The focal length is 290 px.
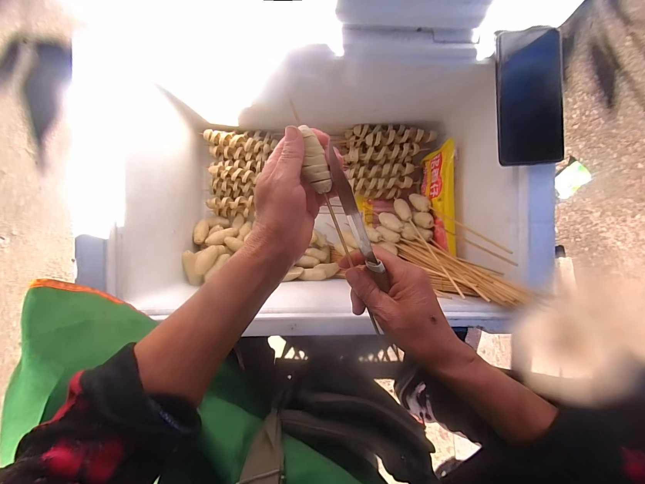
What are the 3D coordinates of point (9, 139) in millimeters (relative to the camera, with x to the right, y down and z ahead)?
(-720, -235, 668)

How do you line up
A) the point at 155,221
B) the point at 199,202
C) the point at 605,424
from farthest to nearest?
1. the point at 199,202
2. the point at 155,221
3. the point at 605,424

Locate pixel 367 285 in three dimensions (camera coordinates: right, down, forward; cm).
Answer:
(4.3, 4.2, 27.8)

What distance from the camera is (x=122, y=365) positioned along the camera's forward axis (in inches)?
8.41

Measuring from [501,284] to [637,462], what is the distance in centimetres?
19.4

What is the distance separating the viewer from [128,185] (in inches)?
14.60

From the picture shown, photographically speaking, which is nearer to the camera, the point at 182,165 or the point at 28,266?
the point at 182,165

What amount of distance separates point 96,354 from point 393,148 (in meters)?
0.525

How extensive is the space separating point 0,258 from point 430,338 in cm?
92.4

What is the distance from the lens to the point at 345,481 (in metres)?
0.294

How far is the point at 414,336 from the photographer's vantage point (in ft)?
0.820

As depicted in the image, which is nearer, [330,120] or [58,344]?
[58,344]

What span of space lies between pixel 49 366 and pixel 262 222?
21.4cm

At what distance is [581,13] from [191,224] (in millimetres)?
1339

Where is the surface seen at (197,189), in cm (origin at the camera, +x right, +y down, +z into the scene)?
(-25.5, -10.6, 59.0)

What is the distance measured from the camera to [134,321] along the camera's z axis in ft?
1.003

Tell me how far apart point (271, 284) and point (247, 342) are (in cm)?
46.1

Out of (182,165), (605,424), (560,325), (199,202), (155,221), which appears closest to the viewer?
(605,424)

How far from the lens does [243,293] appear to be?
244 millimetres

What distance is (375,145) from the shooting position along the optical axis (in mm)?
549

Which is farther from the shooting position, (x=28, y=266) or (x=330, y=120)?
(x=28, y=266)

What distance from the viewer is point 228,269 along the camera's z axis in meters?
0.242

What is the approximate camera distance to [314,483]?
11.07 inches
